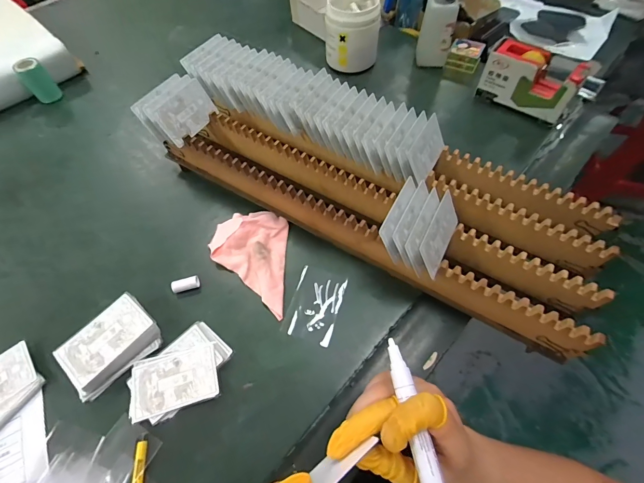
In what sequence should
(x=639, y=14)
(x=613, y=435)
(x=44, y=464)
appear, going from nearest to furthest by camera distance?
(x=44, y=464), (x=639, y=14), (x=613, y=435)

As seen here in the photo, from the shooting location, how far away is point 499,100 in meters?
0.532

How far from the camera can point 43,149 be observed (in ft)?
1.756

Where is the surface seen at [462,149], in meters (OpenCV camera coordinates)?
(0.227, -0.149, 0.529)

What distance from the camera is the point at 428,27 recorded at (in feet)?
1.849

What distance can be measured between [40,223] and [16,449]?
286mm

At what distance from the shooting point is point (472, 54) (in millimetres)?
573

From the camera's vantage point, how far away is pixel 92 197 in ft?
1.572

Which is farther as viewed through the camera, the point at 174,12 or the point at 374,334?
the point at 174,12

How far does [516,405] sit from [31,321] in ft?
3.821

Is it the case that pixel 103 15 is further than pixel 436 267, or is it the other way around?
pixel 103 15

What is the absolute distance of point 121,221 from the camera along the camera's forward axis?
0.458 metres

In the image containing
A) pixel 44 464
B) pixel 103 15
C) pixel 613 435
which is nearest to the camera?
pixel 44 464

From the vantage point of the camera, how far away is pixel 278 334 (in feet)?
1.206

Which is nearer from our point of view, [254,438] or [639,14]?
[254,438]

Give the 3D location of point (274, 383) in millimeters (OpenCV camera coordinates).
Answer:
(-50, 150, 345)

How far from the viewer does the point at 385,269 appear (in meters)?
0.398

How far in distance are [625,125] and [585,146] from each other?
2.856 ft

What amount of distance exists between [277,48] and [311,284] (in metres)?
0.510

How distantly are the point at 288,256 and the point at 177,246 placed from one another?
0.152m

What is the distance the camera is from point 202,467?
306 mm

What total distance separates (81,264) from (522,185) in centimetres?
56.9

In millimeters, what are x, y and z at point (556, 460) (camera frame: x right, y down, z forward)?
(240, 225, 335)
